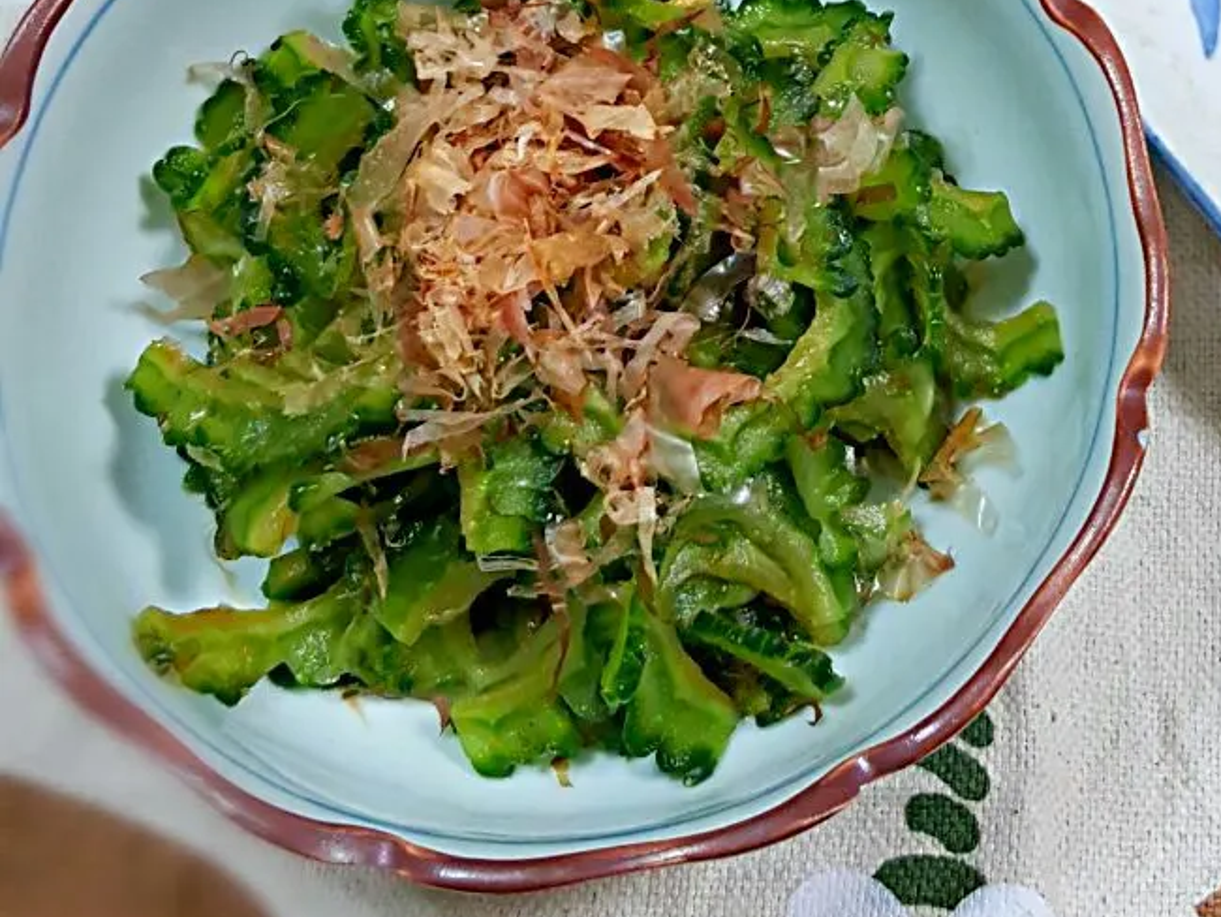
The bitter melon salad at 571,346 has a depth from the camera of 258 mm.
